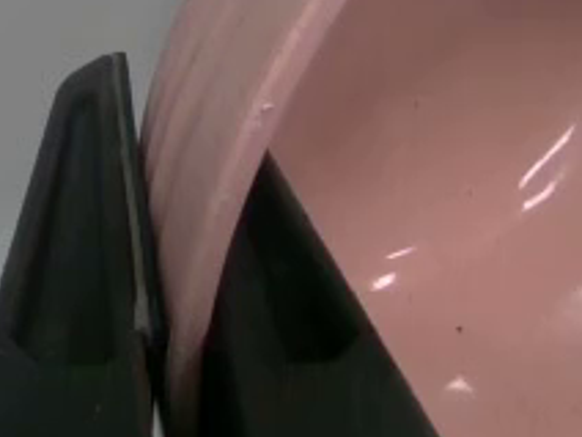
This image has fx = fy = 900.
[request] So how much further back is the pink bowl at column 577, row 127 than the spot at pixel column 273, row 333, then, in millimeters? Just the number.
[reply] 87
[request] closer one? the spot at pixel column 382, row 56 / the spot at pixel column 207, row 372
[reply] spot at pixel column 207, row 372
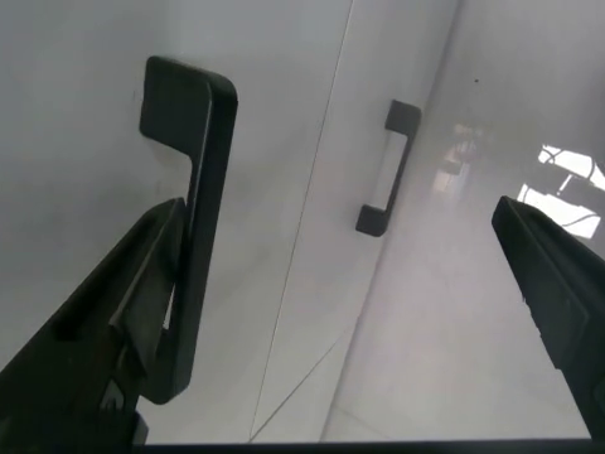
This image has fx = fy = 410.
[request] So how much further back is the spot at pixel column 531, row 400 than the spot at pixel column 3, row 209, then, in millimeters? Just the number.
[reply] 404
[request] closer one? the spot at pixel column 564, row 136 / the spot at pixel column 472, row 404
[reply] spot at pixel column 564, row 136
